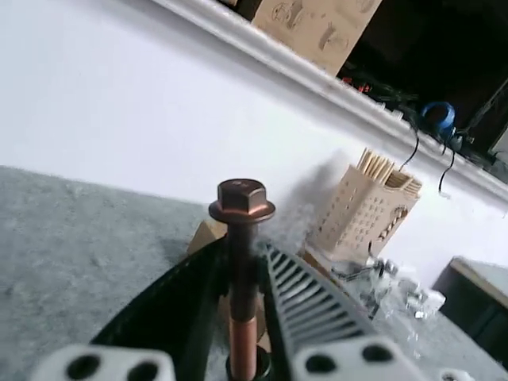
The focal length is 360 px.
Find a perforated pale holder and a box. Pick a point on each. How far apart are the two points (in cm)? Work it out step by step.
Perforated pale holder: pixel (363, 213), depth ≈ 56.4 cm
Box: pixel (321, 29), depth ≈ 53.5 cm
Gap across the image ≈ 28.5 cm
Depth gap = 56.4 − 53.5 = 2.9 cm
Total distance = √(gap across the image² + depth gap²) = √(28.5² + 2.9²) = 28.6 cm
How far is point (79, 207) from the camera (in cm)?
39.2
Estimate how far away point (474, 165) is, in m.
0.822
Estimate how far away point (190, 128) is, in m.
0.485
